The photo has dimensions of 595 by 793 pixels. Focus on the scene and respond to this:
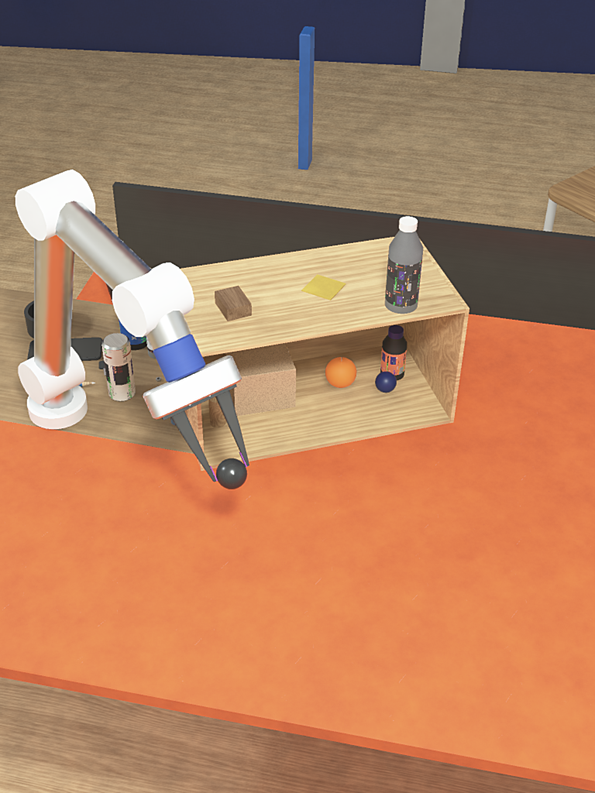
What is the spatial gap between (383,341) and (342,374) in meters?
0.108

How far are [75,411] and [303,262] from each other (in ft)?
1.694

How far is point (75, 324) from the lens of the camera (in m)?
2.287

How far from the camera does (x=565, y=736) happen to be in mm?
1531

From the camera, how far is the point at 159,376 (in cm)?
215.2

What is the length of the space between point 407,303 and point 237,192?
2.411 metres

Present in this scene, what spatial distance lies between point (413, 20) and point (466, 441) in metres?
3.479

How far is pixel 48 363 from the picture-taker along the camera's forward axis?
193.4 cm

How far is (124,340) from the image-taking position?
6.634 feet

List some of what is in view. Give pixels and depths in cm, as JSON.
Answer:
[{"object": "cylinder", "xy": [215, 413], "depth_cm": 200.1}, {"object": "ball", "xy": [386, 382], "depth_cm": 207.9}]

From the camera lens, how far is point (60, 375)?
1970 mm

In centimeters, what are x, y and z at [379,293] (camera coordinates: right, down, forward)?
(14.7, -18.6, 191.6)

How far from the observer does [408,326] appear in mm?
2185

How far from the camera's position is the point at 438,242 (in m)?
2.431

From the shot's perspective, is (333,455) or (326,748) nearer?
(333,455)

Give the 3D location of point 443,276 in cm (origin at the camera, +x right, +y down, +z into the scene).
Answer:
(26.9, -22.0, 195.7)

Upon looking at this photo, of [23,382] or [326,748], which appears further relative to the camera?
[326,748]

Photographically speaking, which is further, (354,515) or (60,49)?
(60,49)
